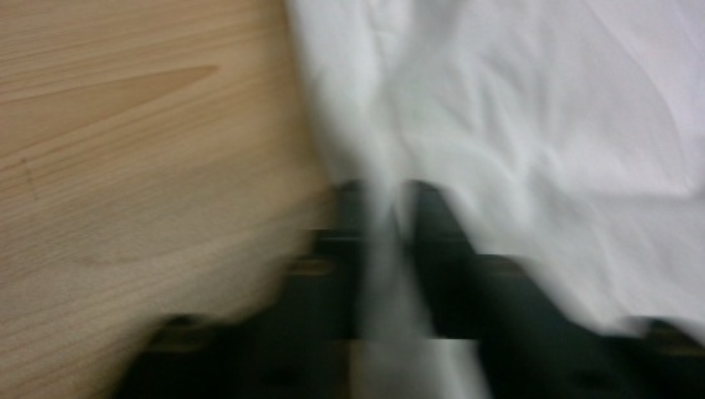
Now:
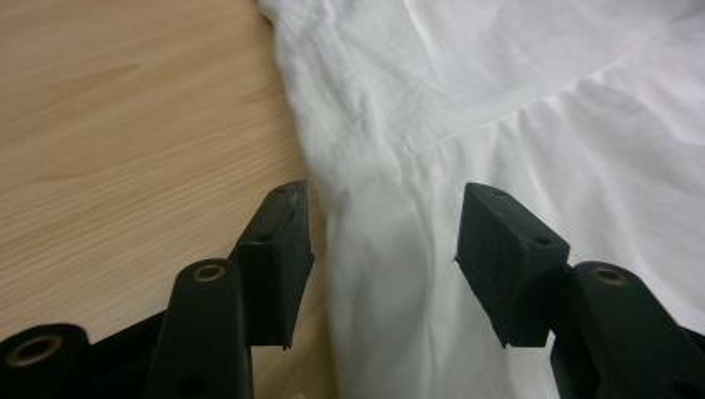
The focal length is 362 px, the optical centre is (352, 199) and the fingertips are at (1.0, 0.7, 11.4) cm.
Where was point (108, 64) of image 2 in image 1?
[173, 61]
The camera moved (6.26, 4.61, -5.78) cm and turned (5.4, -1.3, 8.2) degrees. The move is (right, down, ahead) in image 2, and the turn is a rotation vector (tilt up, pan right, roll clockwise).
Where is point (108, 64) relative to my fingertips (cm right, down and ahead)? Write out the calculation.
In image 1: (173, 61)
Lens distortion: small
Without the rotation = (173, 61) rotated by (-5.4, 1.3, -8.2) degrees = (173, 125)
Parallax in x = 173 - 108 = 65 px
Pixels from centre = 173 - 352 = -179 px
Depth = (focal length * move right - pixels from centre * move ahead) / parallax = (362 * 6.26 - (-179) * (-5.78)) / 65 = (2266.12 - 1034.62) / 65 = 1231.5 / 65 = 18.9 cm
Right of the camera: about -12.9 cm
Down from the camera: about -7.2 cm
Offset = (right, down, depth) - fingertips = (-12.9, -7.2, 18.9) - (1.0, 0.7, 11.4) = (-13.9, -7.9, 7.5) cm
If I closed now, would that point be between the fingertips? no
